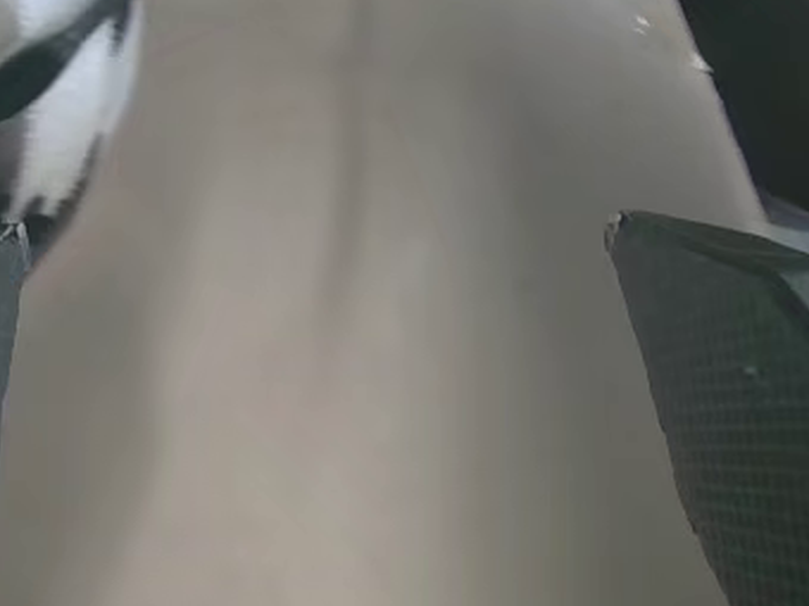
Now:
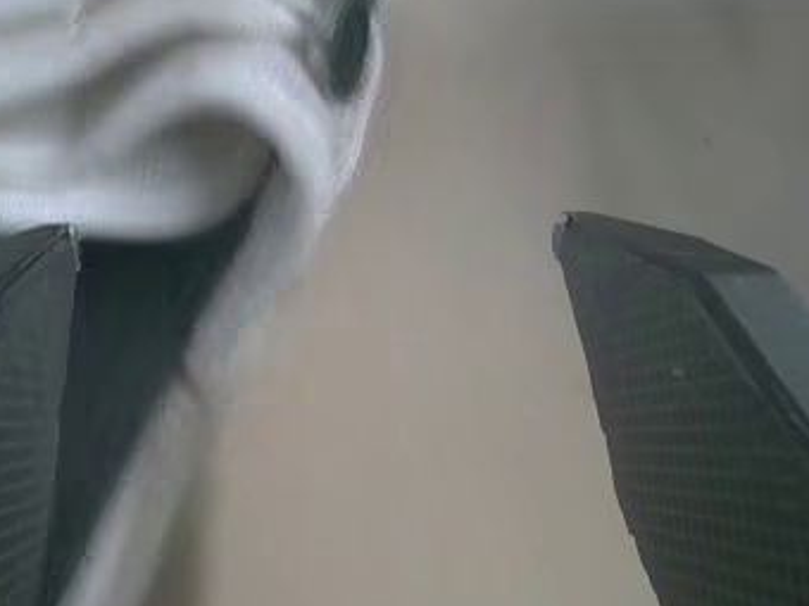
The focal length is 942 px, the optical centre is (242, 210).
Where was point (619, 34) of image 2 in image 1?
[464, 120]
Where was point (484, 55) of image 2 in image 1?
[280, 124]
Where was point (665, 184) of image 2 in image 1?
[447, 356]
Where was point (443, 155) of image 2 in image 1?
[167, 273]
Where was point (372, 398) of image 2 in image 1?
out of view
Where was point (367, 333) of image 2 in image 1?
out of view
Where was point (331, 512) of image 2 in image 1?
out of view
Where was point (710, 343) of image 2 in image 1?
on the gripper
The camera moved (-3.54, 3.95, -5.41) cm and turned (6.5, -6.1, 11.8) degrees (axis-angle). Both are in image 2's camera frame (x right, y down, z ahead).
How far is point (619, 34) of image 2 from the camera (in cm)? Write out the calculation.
Match in image 1: (464, 120)
Lens distortion: small
With the camera's turn undone = (464, 120) rotated by (-6.5, 6.1, -11.8) degrees = (557, 170)
Disparity in y = 170 − 34 = 136 px
Pixels from centre = 170 − 210 = -40 px
Depth = (focal length × move down − pixels from centre × move ahead) ÷ disparity = (942 × 3.95 − (-40) × (-5.41)) ÷ 136 = (3720.9 − 216.4) ÷ 136 = 3504.5 ÷ 136 = 25.8 cm
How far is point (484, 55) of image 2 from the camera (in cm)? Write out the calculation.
Match in image 1: (280, 124)
Lens distortion: small
With the camera's turn undone = (280, 124) rotated by (-6.5, 6.1, -11.8) degrees = (373, 214)
Disparity in y = 214 − 55 = 159 px
Pixels from centre = 214 − 210 = 4 px
Depth = (focal length × move down − pixels from centre × move ahead) ÷ disparity = (942 × 3.95 − 4 × (-5.41)) ÷ 159 = (3720.9 − (-21.64)) ÷ 159 = 3742.54 ÷ 159 = 23.5 cm
